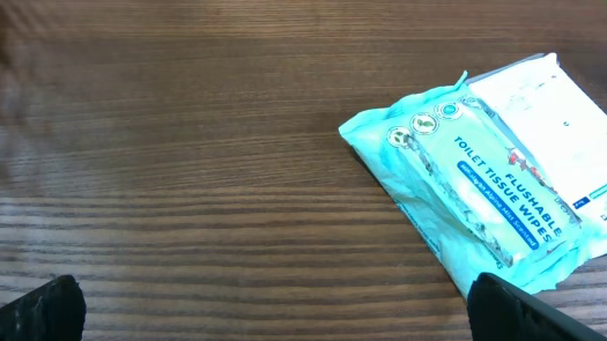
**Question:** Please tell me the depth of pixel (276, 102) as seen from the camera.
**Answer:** Somewhere near 0.244 m.

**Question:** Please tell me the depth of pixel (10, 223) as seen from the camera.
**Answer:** Somewhere near 0.186 m.

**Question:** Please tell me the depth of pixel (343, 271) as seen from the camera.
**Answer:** Somewhere near 0.199 m.

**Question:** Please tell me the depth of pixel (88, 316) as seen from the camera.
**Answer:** Somewhere near 0.172 m.

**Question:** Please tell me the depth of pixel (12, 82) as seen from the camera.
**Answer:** Somewhere near 0.227 m.

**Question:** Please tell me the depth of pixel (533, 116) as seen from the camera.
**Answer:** Somewhere near 0.232 m.

